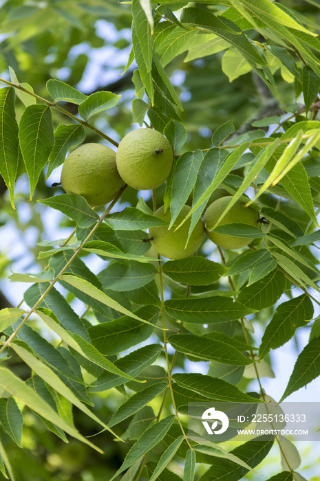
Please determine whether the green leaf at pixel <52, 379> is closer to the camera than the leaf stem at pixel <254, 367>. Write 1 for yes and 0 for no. 1
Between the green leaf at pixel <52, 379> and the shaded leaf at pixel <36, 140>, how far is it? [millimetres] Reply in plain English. Around 214 millimeters.
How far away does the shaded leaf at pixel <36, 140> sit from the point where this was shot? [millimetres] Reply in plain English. The camera is 588 millimeters from the shaded leaf at pixel <36, 140>.
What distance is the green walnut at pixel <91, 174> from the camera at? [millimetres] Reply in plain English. The green walnut at pixel <91, 174> sits about 595 millimeters away.
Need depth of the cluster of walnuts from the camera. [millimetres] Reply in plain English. 581 millimeters or so.
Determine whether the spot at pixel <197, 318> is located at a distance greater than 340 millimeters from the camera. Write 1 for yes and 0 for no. 1
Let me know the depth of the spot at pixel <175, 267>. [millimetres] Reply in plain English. It's 619 millimeters away.
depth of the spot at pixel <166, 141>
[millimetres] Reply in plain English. Estimated at 587 millimeters.
